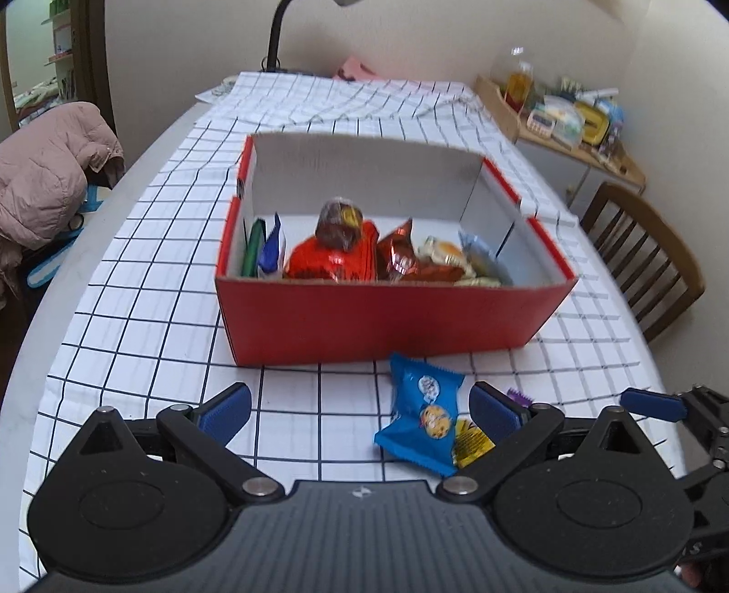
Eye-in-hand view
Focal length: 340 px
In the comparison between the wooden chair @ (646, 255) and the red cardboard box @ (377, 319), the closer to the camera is the red cardboard box.
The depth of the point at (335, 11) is 0.724 m.
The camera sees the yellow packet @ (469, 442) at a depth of 0.230 m.
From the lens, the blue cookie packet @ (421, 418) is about 0.229 m away.
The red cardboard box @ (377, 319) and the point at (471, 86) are 1.049 m apart.
